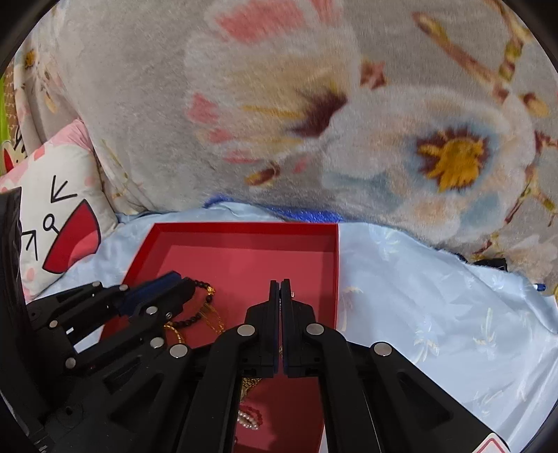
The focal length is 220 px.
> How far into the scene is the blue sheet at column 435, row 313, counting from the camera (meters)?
0.164 metres
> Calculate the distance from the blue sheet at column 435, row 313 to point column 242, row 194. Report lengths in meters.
0.270 metres
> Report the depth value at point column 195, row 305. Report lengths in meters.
0.229 metres
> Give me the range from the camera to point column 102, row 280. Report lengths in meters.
0.268 metres
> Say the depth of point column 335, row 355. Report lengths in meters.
0.062 metres
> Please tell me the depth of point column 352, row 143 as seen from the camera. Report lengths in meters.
0.166 metres
